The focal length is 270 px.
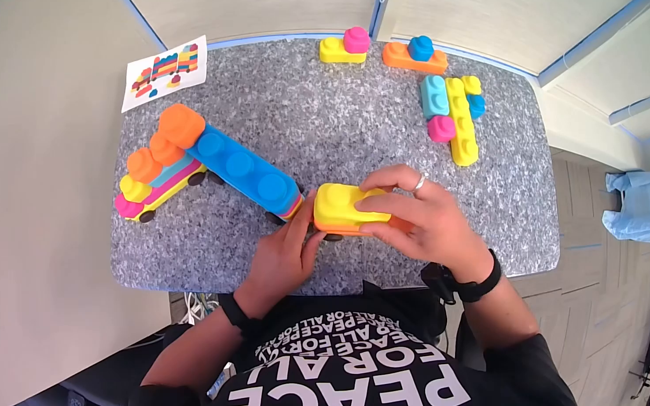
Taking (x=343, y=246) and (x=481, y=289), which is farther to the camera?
(x=343, y=246)

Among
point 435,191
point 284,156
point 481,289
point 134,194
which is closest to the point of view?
point 435,191

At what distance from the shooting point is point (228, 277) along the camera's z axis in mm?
427

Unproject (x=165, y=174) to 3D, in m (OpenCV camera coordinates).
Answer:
(-0.245, -0.050, 0.366)

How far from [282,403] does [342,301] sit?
0.29m

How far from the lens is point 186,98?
47.7 cm

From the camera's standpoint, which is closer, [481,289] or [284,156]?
[481,289]

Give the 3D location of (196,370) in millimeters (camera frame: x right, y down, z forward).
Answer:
(-183, 235, 300)

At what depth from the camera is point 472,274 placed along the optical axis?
291mm

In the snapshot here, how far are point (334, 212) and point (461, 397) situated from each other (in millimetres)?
236

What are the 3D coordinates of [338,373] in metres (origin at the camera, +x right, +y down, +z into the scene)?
(0.015, 0.167, 0.230)

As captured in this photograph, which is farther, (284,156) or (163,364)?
(284,156)

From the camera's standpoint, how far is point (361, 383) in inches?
8.33

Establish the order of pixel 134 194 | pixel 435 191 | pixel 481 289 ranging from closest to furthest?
pixel 435 191 < pixel 481 289 < pixel 134 194

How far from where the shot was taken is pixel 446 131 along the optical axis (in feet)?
1.45

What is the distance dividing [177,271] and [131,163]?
0.704ft

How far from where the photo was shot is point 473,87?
0.46 metres

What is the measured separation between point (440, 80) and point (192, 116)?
0.43m

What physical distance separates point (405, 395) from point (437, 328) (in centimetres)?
35.4

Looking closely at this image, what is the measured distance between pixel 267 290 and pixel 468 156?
0.40 meters

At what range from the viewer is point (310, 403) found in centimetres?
19.0

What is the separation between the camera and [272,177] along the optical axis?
0.931 feet

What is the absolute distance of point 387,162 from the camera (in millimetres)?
461
